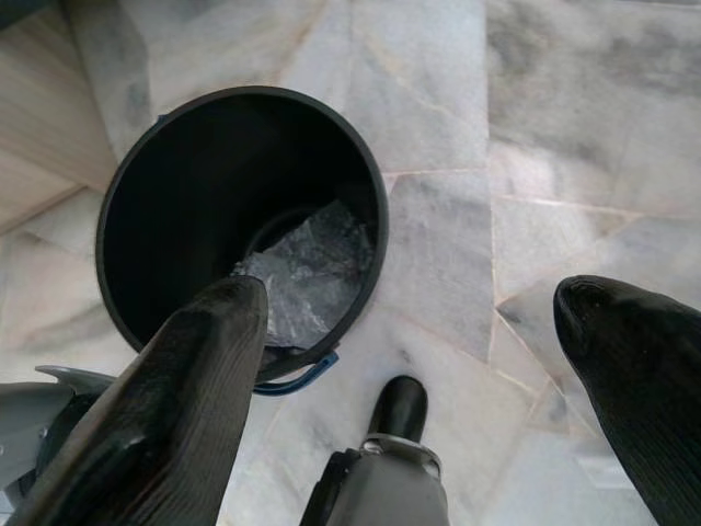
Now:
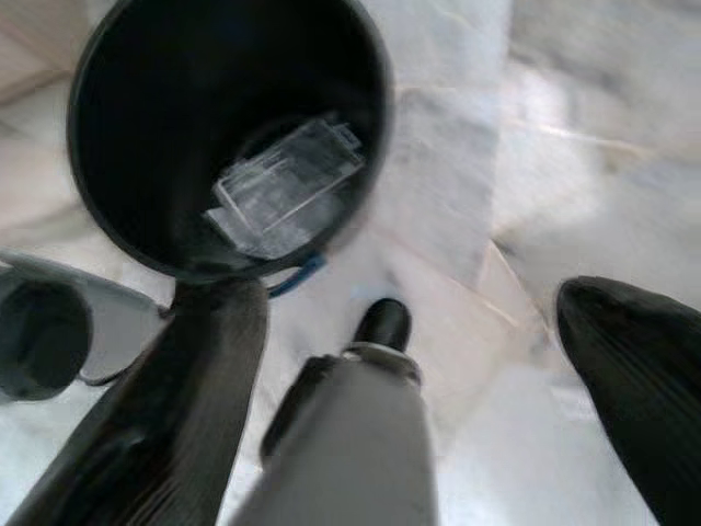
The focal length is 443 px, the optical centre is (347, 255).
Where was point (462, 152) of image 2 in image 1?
[459, 229]
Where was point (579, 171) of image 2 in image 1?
[572, 237]
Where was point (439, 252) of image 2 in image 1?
[447, 325]
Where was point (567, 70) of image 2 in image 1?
[547, 146]
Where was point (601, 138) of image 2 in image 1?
[588, 205]
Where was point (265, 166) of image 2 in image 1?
[278, 256]
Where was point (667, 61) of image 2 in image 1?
[637, 131]
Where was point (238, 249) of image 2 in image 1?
hidden
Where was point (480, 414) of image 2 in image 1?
[507, 489]
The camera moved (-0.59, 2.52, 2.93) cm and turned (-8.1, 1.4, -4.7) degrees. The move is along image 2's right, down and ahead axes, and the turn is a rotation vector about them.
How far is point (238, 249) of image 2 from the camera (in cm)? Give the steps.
In image 1: hidden, so can't triangulate
Estimated depth ≈ 57.1 cm
